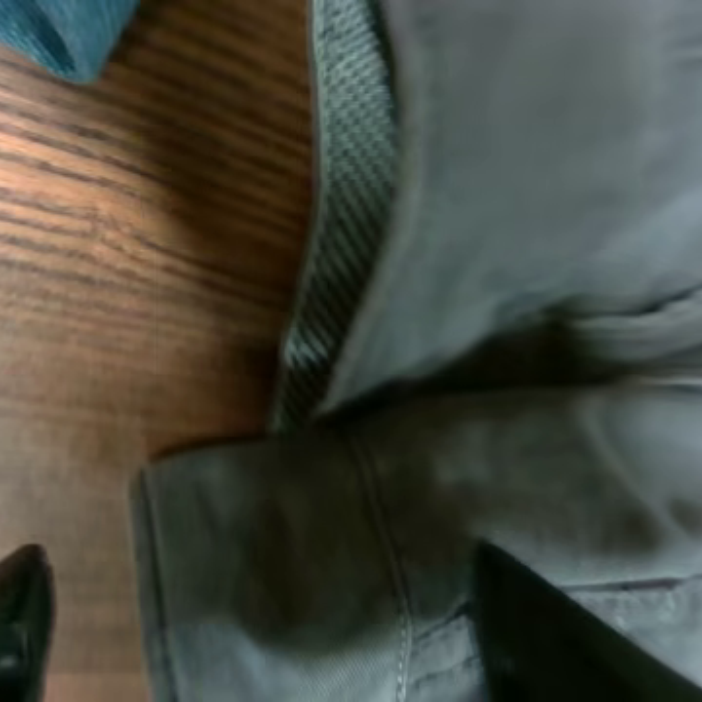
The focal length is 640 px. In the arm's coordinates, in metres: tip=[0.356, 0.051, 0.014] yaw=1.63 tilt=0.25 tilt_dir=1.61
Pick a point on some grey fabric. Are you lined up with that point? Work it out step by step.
Grey fabric: at (353, 104)
Spot straight below the gripper: (248, 541)
Gap right in the picture ≈ 0.019 m
Gap up in the picture ≈ 0.064 m
Picture right, in the arm's axes = (cos(yaw), sin(yaw)) = (cos(1.63), sin(1.63)) = (-0.059, 0.998)
Picture up, in the arm's axes = (-sin(yaw), cos(yaw)) = (-0.998, -0.059)
Move = gap right · picture right + gap up · picture up = 0.019 · (-0.059, 0.998) + 0.064 · (-0.998, -0.059) = (-0.065, 0.015) m
New position = tip + move = (0.356, 0.051) + (-0.065, 0.015) = (0.291, 0.066) m
Distance to move = √((-0.065)² + 0.015²) = 0.067 m
Lined up (within 0.02 m)? 0.067 ≥ 0.02, so no
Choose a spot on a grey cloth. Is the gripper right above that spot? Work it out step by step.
Grey cloth: at (605, 402)
Spot straight below the gripper: (248, 541)
Gap right in the picture ≈ 0.073 m
Gap up in the picture ≈ 0.010 m
Picture right, in the arm's axes = (cos(yaw), sin(yaw)) = (cos(1.63), sin(1.63)) = (-0.059, 0.998)
Picture up, in the arm's axes = (-sin(yaw), cos(yaw)) = (-0.998, -0.059)
Move = gap right · picture right + gap up · picture up = 0.073 · (-0.059, 0.998) + 0.010 · (-0.998, -0.059) = (-0.014, 0.072) m
New position = tip + move = (0.356, 0.051) + (-0.014, 0.072) = (0.342, 0.123) m
Distance to move = √((-0.014)² + 0.072²) = 0.073 m
Lined up (within 0.02 m)? 0.073 ≥ 0.02, so no
